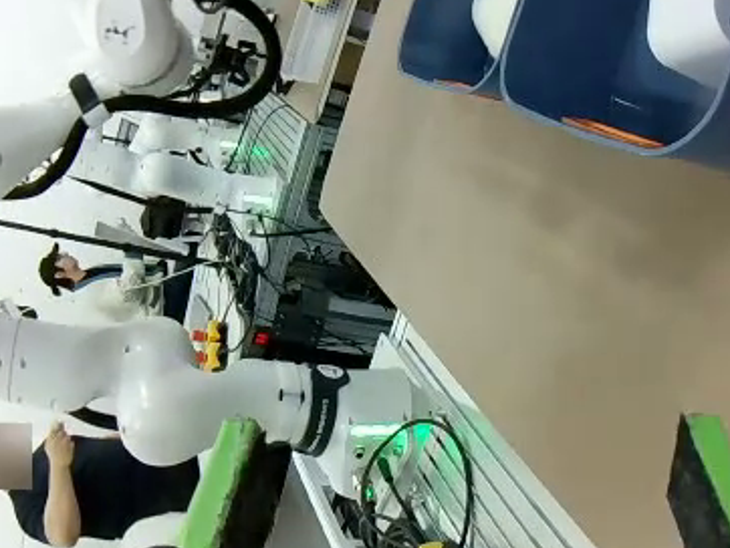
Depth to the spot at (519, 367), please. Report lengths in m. 0.525 metres
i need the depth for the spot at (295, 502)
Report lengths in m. 1.166 metres
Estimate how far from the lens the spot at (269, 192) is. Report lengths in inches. 78.5 inches
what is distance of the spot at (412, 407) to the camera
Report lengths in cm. 98.2 centimetres
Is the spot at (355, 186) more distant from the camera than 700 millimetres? yes
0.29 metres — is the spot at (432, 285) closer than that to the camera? no
